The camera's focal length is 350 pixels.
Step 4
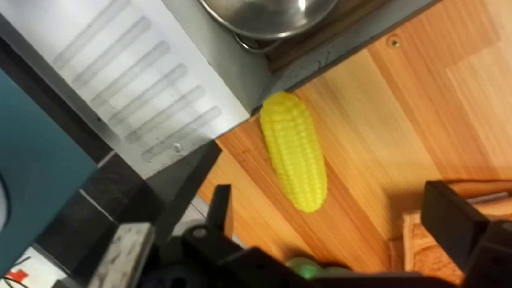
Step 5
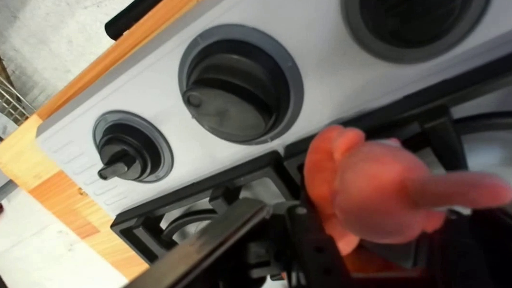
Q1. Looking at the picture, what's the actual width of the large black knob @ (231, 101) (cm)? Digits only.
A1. 4.5

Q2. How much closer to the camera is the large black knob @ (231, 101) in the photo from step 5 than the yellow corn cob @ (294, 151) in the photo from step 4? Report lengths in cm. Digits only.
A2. 7.7

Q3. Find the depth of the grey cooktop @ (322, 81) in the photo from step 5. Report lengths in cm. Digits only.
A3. 15.0

